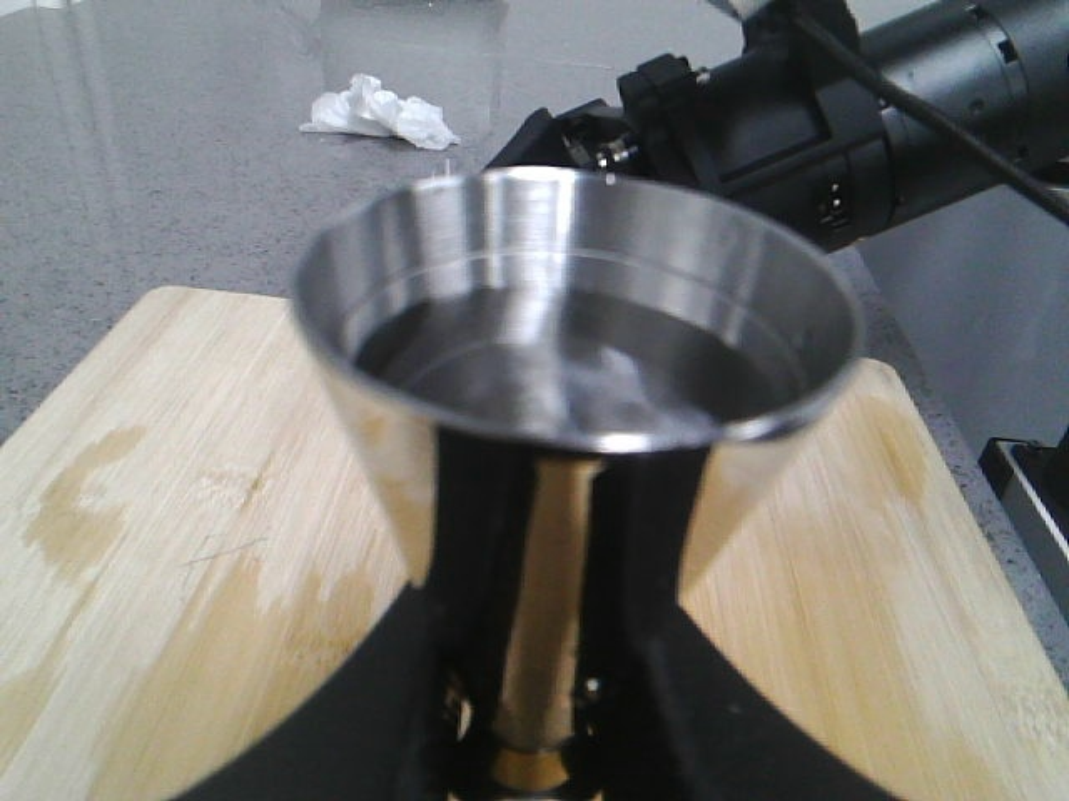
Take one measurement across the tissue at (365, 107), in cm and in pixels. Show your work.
Physical size ≈ 7.9 cm
Edge pixels: (315, 100), (442, 118)
Apparent size = √((442 − 315)² + (118 − 100)²) = 128 px
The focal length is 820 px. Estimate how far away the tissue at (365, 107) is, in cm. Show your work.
Depth = focal length × physical size / apparent size = 820 × 7.9 / 128 = 50.6 cm
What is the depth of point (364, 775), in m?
0.061
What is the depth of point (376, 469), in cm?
6.3
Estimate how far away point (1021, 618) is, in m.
0.210
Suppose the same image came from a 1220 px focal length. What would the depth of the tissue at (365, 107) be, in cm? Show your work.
Depth = focal length × physical size / apparent size = 1220 × 7.9 / 128 = 75.3 cm
